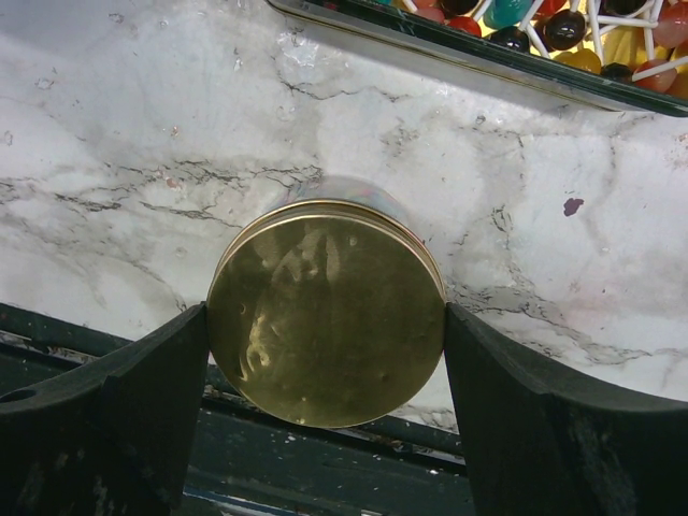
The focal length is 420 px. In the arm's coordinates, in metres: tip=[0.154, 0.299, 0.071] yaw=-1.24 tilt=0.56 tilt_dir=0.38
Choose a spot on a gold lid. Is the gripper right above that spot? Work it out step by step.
Gold lid: at (323, 280)
Going straight down, the gripper lands at: (330, 316)
Gap right in the picture ≈ -0.001 m
Gap up in the picture ≈ 0.017 m
Picture right, in the arm's axes = (cos(yaw), sin(yaw)) = (cos(-1.24), sin(-1.24)) = (0.325, -0.946)
Picture up, in the arm's axes = (-sin(yaw), cos(yaw)) = (0.946, 0.325)
Move = gap right * picture right + gap up * picture up = -0.001 * (0.325, -0.946) + 0.017 * (0.946, 0.325) = (0.016, 0.006) m
Goal = tip + move = (0.154, 0.299) + (0.016, 0.006) = (0.170, 0.305) m
Distance to move = sqrt(0.016^2 + 0.006^2) = 0.017 m
Lined up (within 0.02 m)? 0.017 < 0.02, so yes
